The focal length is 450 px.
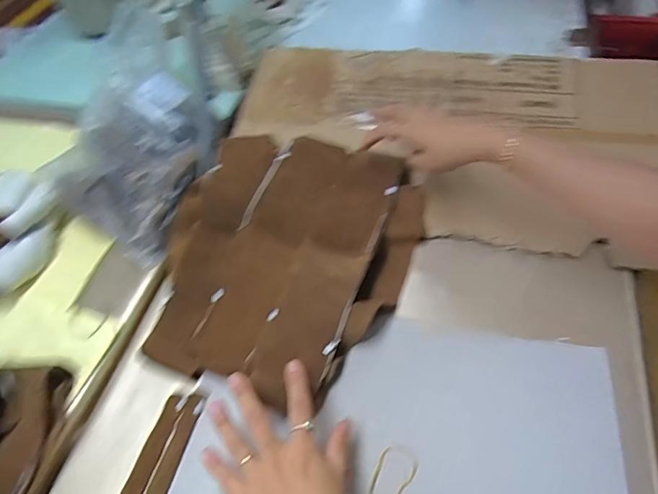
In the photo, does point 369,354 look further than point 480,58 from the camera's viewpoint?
No

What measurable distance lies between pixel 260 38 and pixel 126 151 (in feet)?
1.22

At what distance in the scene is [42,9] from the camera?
3.731 feet

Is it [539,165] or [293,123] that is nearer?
[539,165]

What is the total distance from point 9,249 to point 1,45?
92.3 centimetres

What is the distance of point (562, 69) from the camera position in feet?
2.08

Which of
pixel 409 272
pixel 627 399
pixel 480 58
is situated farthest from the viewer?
pixel 480 58

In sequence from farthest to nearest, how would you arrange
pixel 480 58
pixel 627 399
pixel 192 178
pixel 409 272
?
pixel 480 58, pixel 192 178, pixel 409 272, pixel 627 399

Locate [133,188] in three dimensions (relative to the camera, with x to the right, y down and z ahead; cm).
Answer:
(-24.5, -7.3, 55.7)

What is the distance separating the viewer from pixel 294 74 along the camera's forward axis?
0.70m

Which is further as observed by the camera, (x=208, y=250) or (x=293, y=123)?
(x=293, y=123)

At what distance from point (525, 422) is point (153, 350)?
38.4 cm

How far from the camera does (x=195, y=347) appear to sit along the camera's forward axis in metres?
0.48

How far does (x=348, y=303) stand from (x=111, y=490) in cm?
28.9

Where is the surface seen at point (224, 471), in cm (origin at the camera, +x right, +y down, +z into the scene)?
(-8.7, 18.7, 37.0)

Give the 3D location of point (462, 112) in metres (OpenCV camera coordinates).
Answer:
(0.187, -0.188, 0.624)

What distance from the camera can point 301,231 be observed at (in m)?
0.53

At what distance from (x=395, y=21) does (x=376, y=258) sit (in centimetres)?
58.2

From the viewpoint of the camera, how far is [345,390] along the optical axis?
17.74 inches

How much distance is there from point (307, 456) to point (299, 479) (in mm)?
18

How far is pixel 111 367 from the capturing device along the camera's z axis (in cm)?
48.6

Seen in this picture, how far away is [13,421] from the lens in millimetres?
433

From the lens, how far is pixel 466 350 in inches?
18.26
